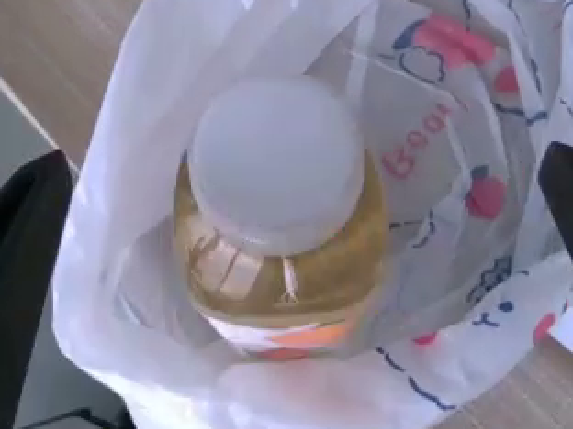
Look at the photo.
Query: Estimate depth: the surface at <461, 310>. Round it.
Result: Somewhere near 28cm.
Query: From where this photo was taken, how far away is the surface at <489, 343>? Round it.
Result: About 22cm.
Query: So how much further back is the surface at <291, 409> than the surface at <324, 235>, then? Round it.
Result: Approximately 6cm.
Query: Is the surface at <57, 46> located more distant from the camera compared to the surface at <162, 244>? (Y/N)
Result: Y.
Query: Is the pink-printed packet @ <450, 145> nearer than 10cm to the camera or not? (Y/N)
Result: N.
